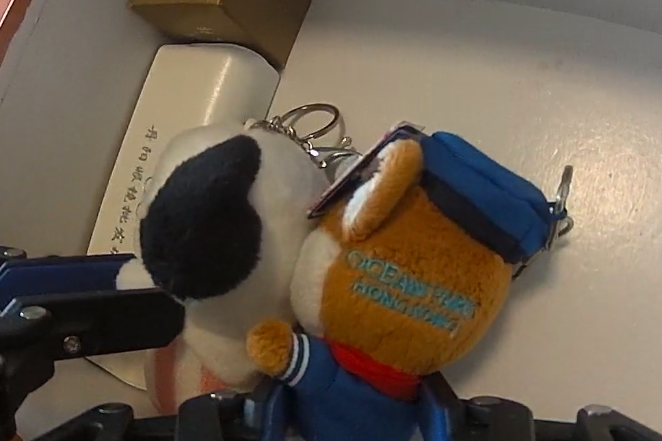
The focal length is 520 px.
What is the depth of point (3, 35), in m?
0.157
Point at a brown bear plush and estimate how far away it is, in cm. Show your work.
Pixel: (405, 273)
Edge pixels: (300, 255), (460, 357)
Span in the image = √((460 - 300)² + (357 - 255)²) = 190 px
True span ≈ 5.4 cm
Depth = focal length × true span / span in the image = 520 × 5.4 / 190 = 14.8 cm
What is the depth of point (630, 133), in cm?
17.8
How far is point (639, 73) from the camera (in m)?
0.179
